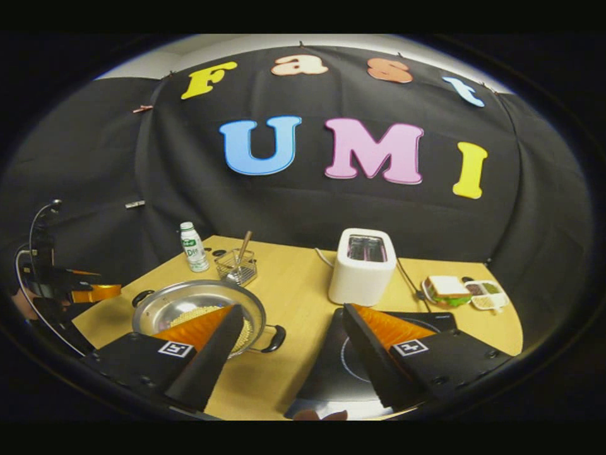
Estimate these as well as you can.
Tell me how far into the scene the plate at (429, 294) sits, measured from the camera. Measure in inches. About 14.0 inches.
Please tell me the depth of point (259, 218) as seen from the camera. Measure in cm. Approximately 77.2 centimetres.
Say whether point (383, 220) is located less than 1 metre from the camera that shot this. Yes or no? Yes
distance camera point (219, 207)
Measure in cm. Close to 78.1 centimetres.
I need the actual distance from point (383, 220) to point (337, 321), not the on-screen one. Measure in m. About 0.480 metres, straight-line.
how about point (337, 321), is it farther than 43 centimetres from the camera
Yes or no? No
